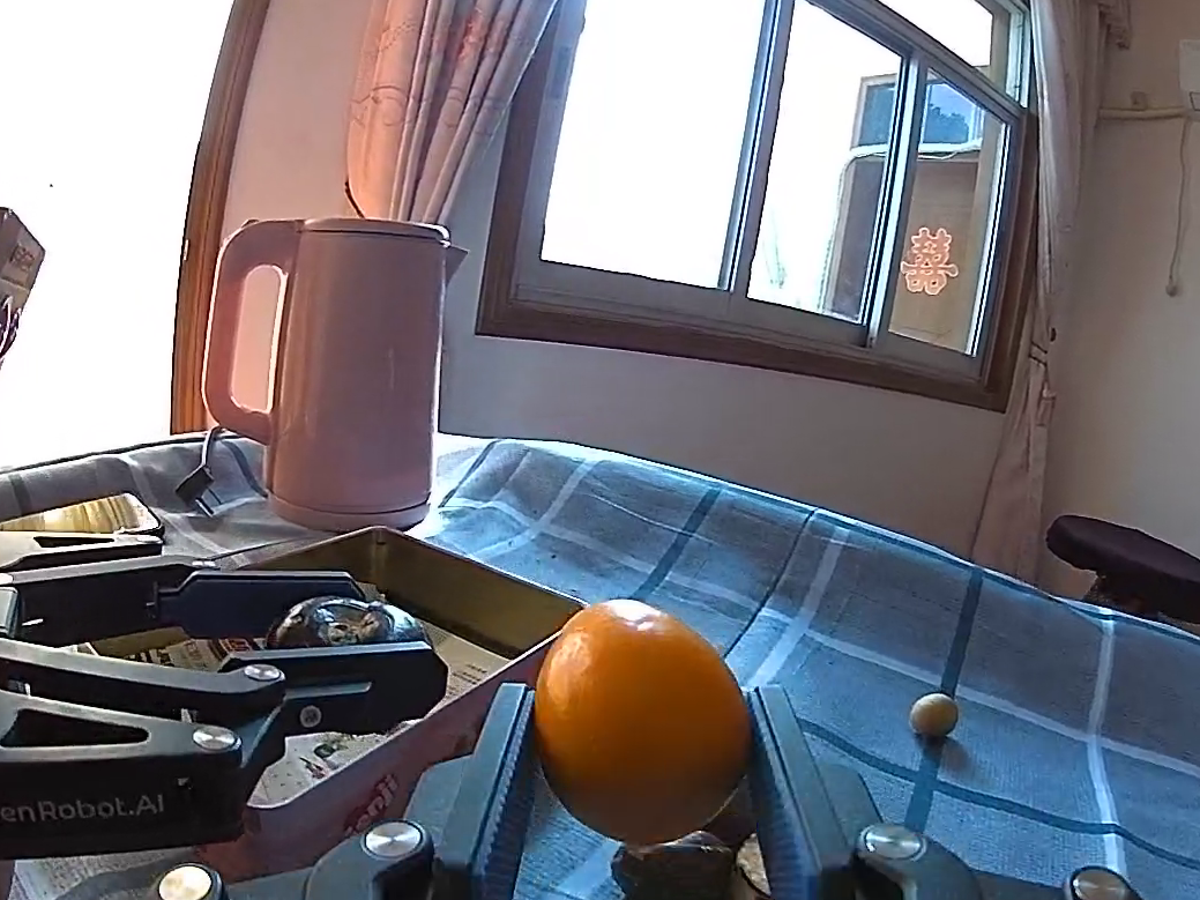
If I drew a straight line from the desk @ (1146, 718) to the orange @ (642, 737), how long would it be? Give it in mm. Use a full sentence. The Euclidean distance from the desk to the orange measures 427 mm.
Before I do anything, I need to know how wide the orange is. Give it in mm. Use a full sentence. The orange has a width of 38 mm.
Can you tell how far the orange is from the camera? Give it in mm. Use a full sentence. Seen from the camera, the orange lies at a depth of 99 mm.
